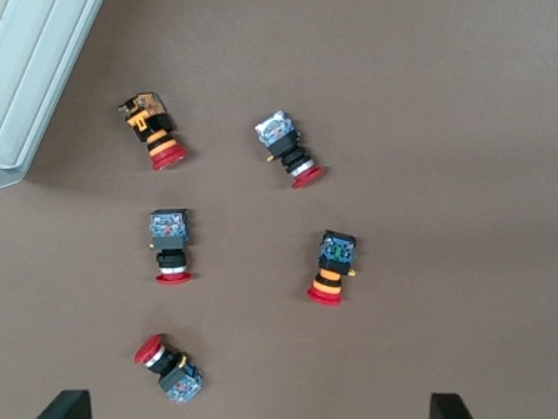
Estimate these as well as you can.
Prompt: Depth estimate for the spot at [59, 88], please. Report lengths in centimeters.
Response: Approx. 60.2 centimeters.

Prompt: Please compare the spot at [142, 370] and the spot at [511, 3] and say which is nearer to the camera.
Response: The spot at [511, 3].

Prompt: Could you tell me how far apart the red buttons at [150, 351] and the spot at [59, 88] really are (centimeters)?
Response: Approx. 29.8 centimeters.

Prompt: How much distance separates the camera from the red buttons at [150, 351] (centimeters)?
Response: Approx. 63.8 centimeters.

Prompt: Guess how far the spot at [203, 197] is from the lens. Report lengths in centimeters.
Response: Approx. 62.5 centimeters.

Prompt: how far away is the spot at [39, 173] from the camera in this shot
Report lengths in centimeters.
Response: Approx. 62.6 centimeters.

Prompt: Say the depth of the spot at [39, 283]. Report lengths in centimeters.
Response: Approx. 65.1 centimeters.

